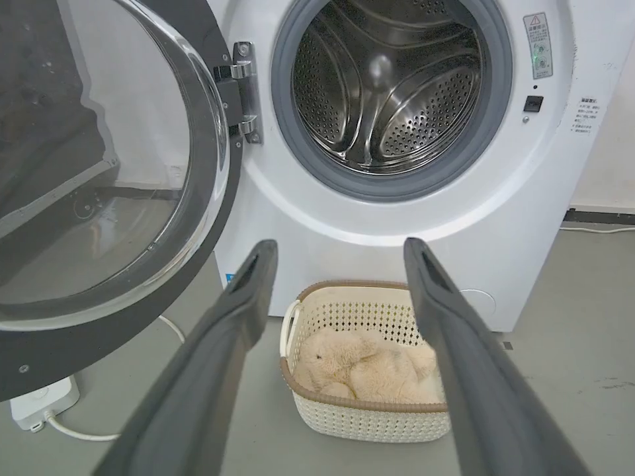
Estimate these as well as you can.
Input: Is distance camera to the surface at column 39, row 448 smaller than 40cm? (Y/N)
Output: N
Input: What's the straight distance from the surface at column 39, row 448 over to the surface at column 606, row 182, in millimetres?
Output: 1553
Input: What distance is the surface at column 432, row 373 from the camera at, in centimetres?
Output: 57.4
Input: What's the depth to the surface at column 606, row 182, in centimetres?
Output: 95.5
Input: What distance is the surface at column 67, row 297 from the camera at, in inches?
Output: 12.4
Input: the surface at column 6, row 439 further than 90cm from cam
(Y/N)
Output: N
